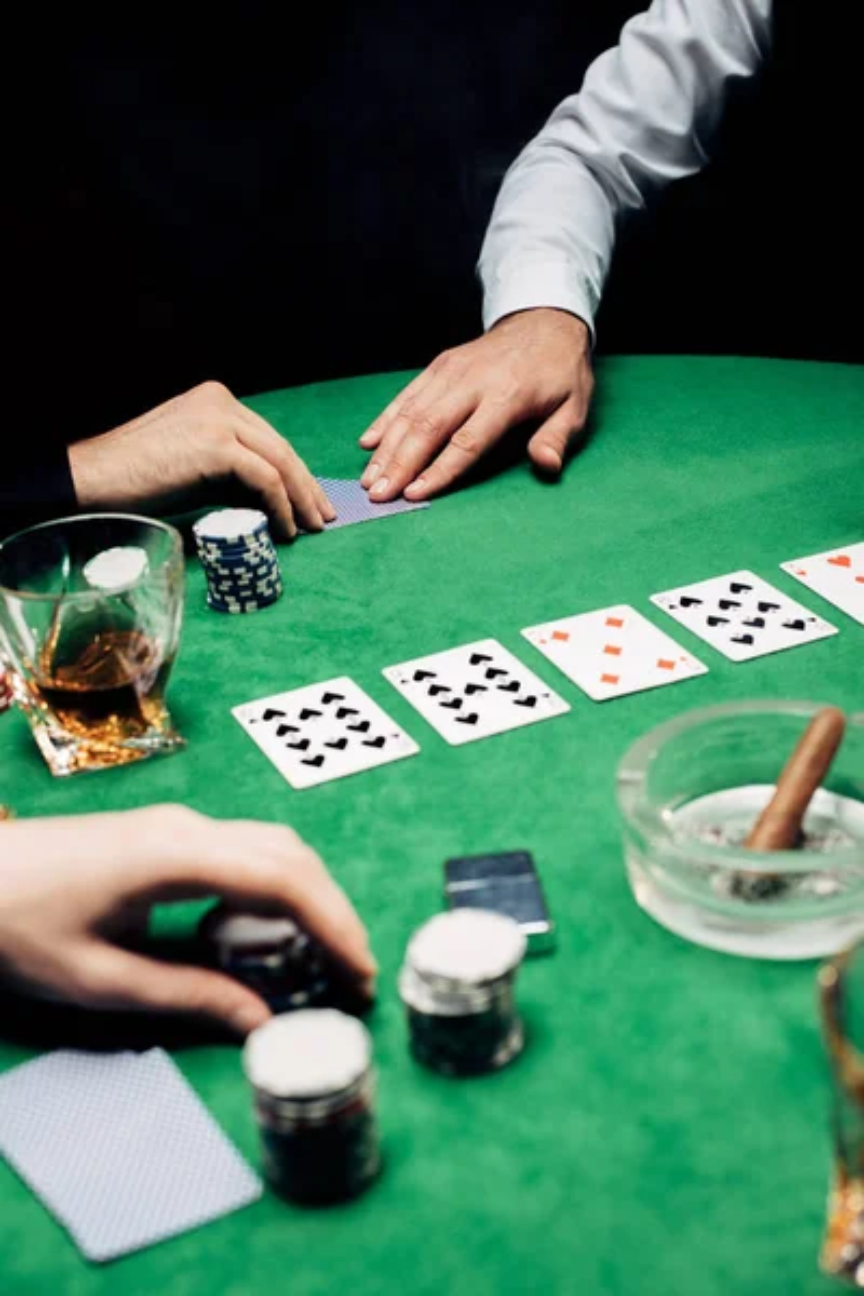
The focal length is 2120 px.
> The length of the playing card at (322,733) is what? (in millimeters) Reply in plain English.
Estimated 84mm.
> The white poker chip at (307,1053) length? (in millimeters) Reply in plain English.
Around 44mm long.
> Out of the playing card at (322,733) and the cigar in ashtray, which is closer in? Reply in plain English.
The nearer one is the cigar in ashtray.
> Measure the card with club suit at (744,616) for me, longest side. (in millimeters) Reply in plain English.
I make the card with club suit at (744,616) about 91mm.
